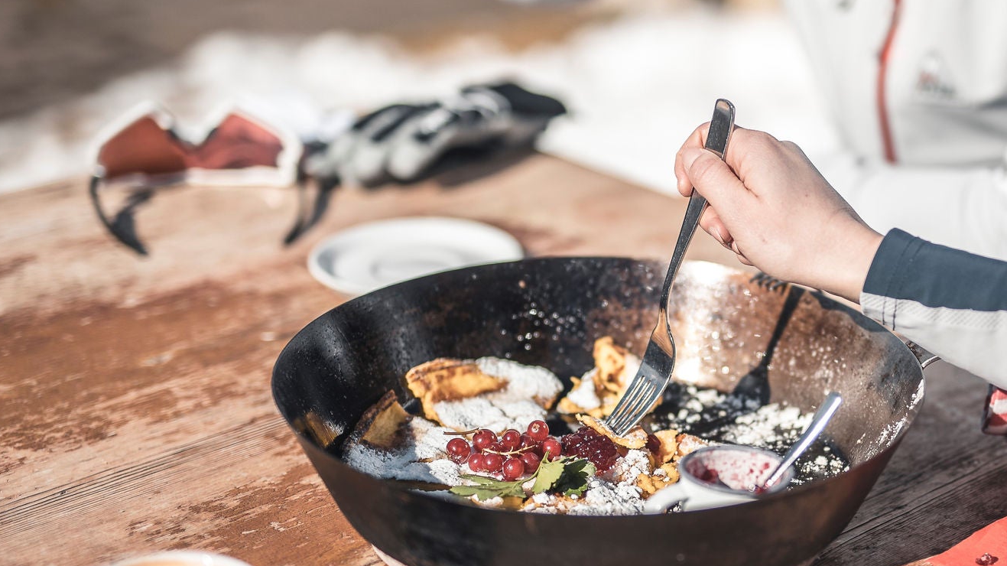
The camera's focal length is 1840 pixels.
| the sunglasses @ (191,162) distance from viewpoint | 48.6 inches |
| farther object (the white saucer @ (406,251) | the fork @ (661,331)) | The white saucer |
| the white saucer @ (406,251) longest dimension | 5.0 inches |
